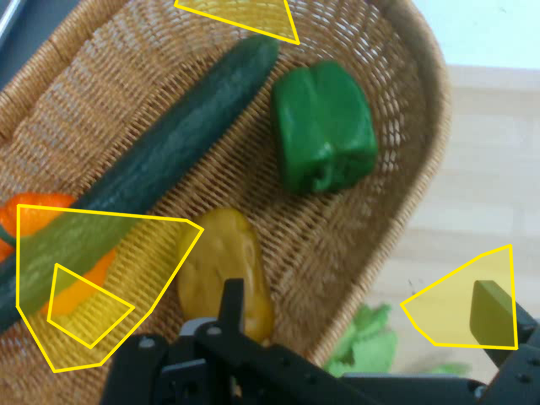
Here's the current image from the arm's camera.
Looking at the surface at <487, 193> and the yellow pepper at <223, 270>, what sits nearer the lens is the yellow pepper at <223, 270>.
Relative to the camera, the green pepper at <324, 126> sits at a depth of 31.8 centimeters.
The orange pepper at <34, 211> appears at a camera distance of 31.8 centimeters.
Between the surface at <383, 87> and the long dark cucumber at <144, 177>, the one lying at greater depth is the surface at <383, 87>.
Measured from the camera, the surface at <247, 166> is 37.9 centimeters away.
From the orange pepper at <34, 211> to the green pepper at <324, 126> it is 18.7 centimeters.
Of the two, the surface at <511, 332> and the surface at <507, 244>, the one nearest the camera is the surface at <511, 332>.
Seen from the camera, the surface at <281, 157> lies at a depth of 33.0 centimeters.
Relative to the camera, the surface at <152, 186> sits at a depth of 31.5 centimeters.
